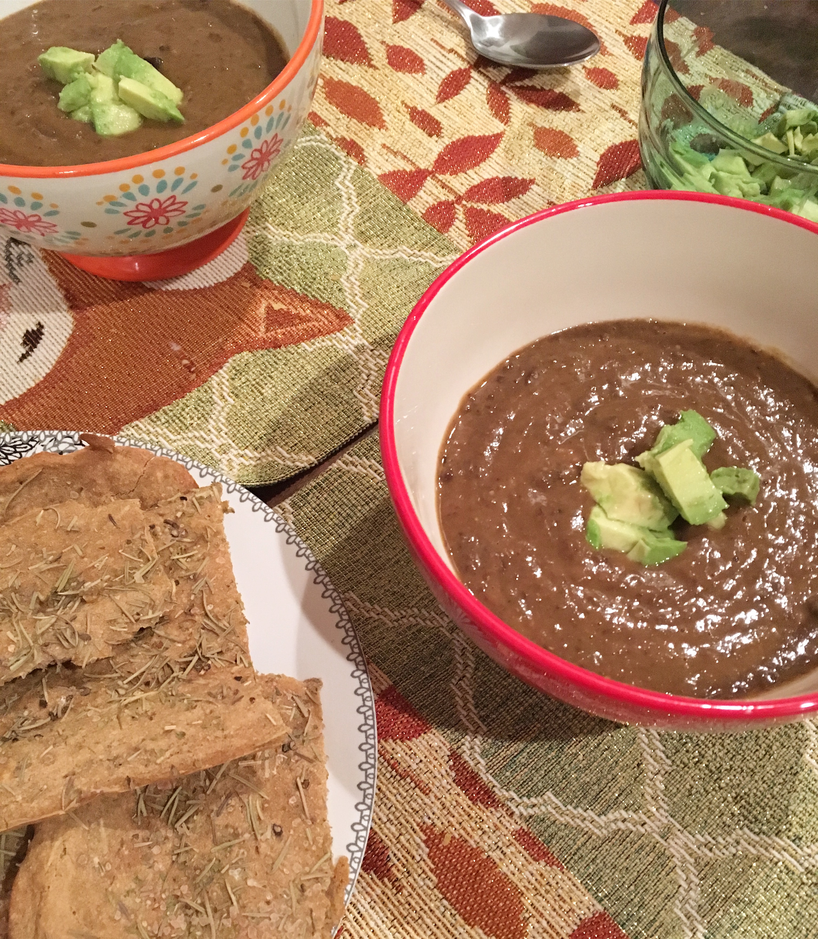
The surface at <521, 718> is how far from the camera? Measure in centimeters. 39.3 cm.
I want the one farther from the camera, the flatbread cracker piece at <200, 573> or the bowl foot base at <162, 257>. The bowl foot base.
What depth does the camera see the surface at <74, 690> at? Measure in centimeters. 37.1 cm.
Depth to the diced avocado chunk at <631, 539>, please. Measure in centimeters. 36.3 cm.
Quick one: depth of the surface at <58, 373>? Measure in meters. 0.456 m.
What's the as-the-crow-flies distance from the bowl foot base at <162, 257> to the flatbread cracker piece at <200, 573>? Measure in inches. 5.4 in.
